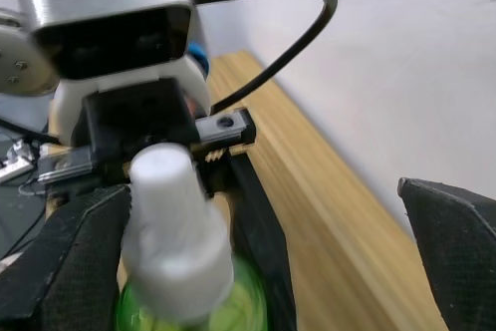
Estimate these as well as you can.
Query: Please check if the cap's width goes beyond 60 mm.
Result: no
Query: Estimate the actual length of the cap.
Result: 46 mm
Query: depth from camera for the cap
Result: 88 mm
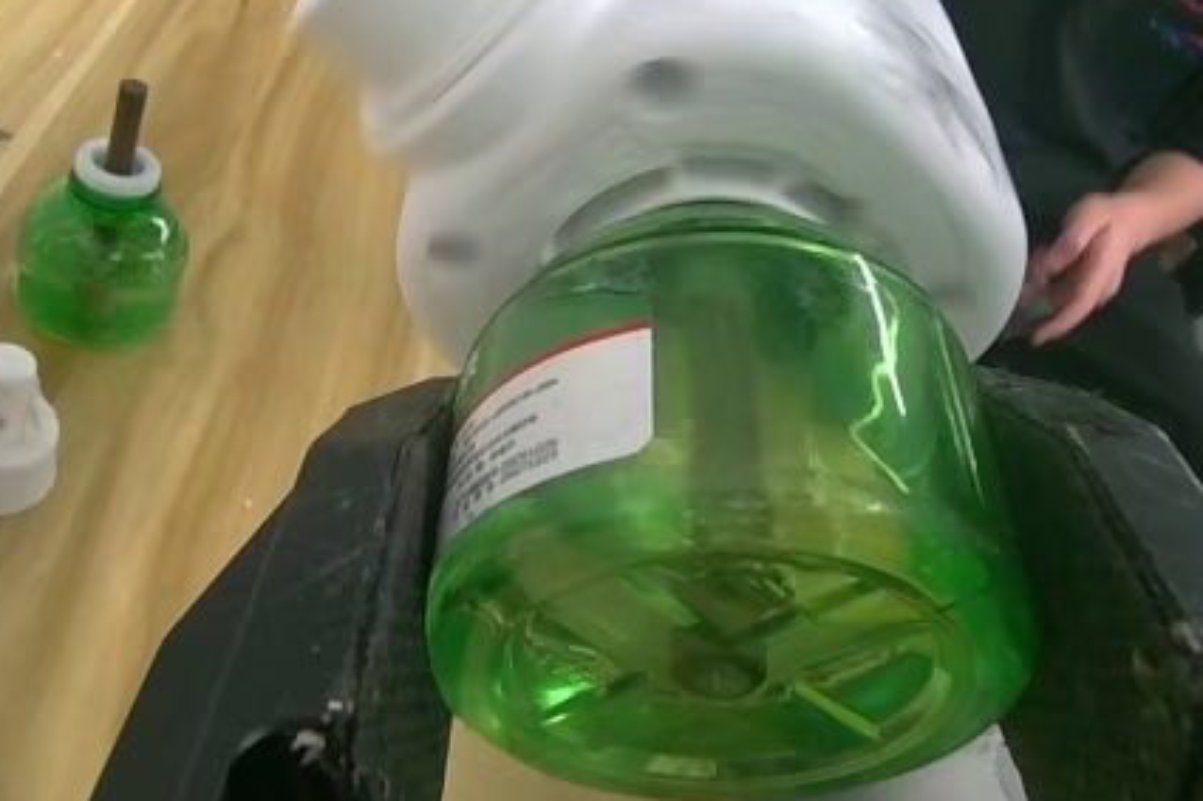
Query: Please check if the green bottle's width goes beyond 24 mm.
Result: yes
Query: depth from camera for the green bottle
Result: 64 mm
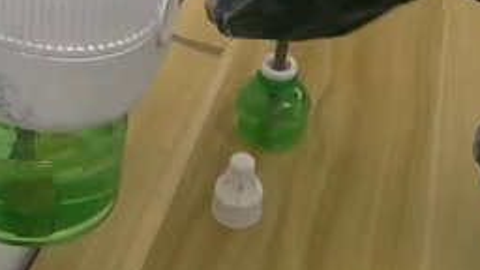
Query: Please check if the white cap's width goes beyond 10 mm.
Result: yes
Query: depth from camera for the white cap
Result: 381 mm
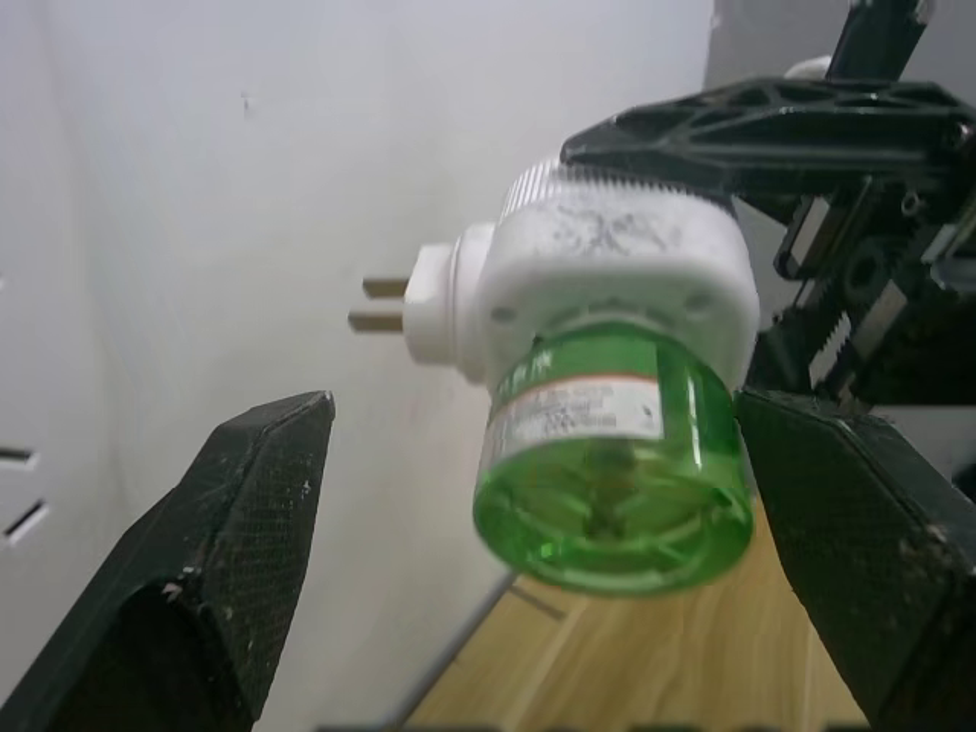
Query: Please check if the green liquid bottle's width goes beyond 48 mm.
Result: no
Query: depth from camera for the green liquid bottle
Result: 81 mm
